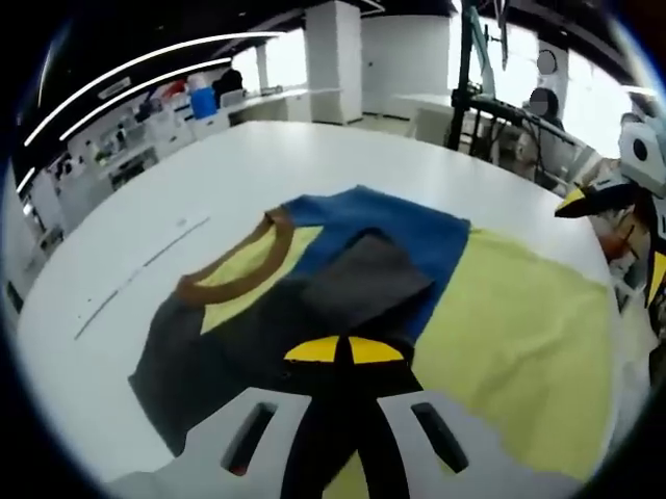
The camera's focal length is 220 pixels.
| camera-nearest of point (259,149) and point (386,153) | point (386,153) |
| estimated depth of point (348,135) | 48.7 centimeters |
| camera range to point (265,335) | 13.6 centimeters |
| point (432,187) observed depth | 28.6 centimeters |
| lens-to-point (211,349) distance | 12.5 centimeters |
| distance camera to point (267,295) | 15.9 centimeters |
